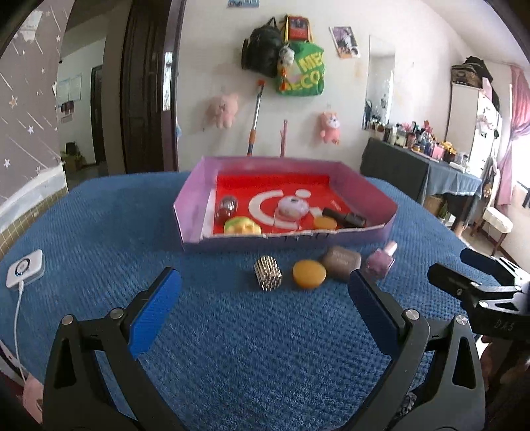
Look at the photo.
If the box drawn around the purple nail polish bottle at [381, 263] is expanded until it covers the spiky metal cylinder at [267, 274] too, which vertical edge of the box stays where it was, the left or right one?
right

If the gripper is at the image centre, which way, left or right, must it move in the image to reach the purple nail polish bottle at [381, 263]?
right

